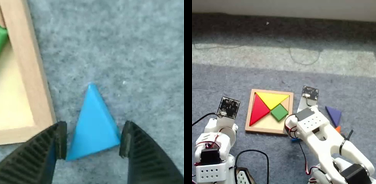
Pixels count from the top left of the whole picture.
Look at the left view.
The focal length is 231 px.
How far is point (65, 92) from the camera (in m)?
0.12
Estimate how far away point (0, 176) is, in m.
0.09
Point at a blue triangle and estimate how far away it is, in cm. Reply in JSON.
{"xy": [93, 126], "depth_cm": 11.7}
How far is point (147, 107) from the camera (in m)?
0.12
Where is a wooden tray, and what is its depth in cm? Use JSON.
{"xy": [27, 64], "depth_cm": 10.9}
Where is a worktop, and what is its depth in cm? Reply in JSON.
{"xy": [142, 23], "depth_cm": 10.7}
